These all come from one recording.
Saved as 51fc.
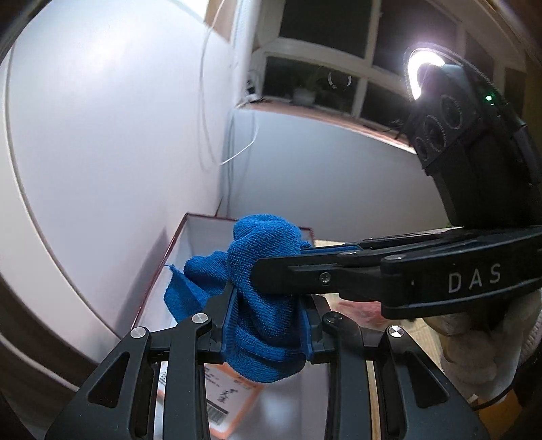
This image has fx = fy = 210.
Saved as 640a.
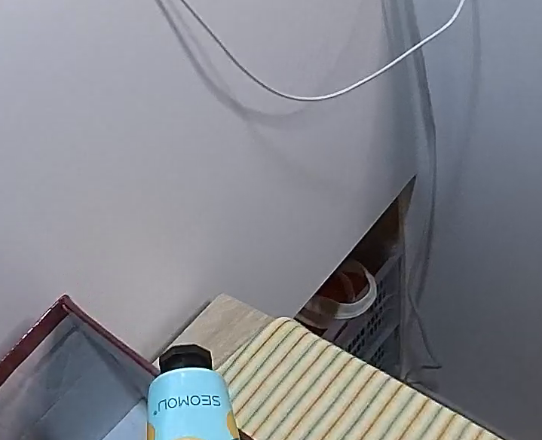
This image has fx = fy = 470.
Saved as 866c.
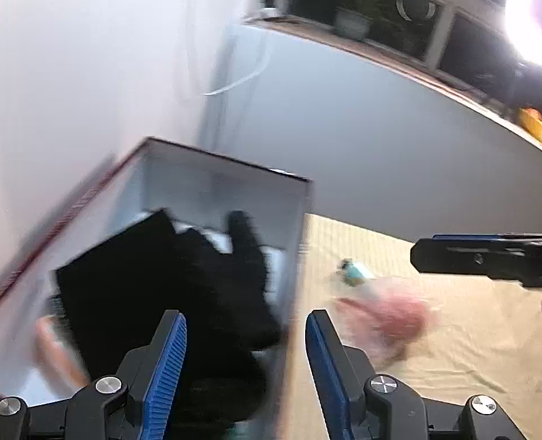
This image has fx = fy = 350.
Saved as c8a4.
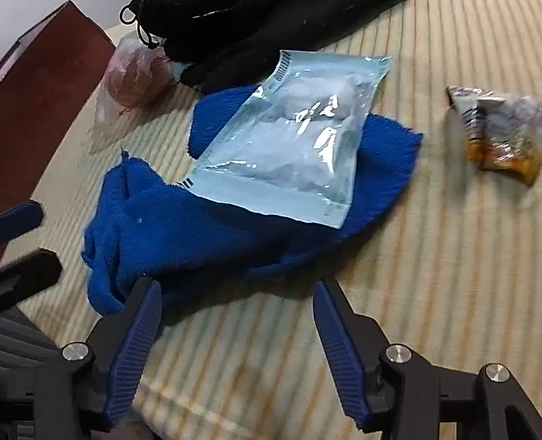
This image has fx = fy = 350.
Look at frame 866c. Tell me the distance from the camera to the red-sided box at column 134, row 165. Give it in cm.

33.5 cm

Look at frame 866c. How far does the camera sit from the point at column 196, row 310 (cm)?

19.5 cm

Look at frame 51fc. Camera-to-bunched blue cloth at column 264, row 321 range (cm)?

9.4 cm

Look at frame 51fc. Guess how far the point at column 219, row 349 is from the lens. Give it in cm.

6.4 cm

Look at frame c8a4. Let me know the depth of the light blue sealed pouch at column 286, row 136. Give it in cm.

15.2 cm

